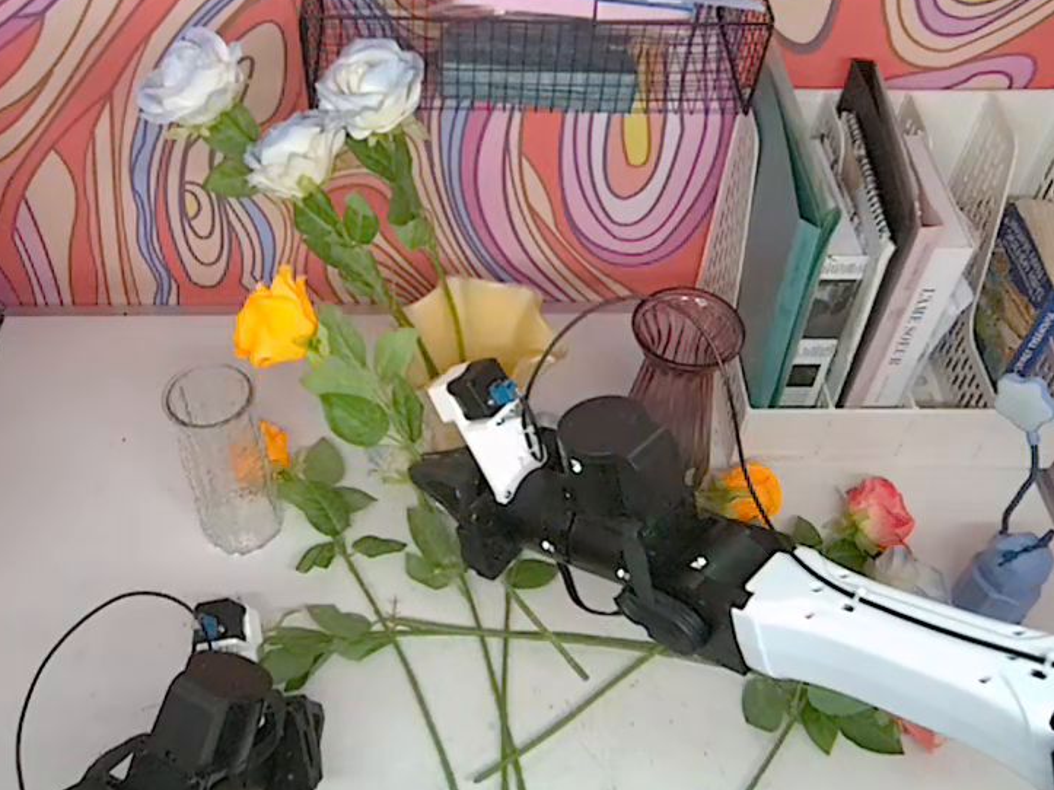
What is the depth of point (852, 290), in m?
0.942
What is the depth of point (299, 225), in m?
0.834
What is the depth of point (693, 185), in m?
1.150
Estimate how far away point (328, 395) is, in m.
0.769
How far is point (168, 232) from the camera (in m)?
1.188
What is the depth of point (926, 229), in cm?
86.7
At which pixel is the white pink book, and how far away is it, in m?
(935, 257), 0.893 m
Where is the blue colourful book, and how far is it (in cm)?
(1029, 293), 101.8 cm
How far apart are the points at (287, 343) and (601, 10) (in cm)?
34.7
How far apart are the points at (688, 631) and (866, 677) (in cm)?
10.2
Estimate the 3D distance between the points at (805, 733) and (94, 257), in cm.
89.0
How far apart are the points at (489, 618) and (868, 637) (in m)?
0.471
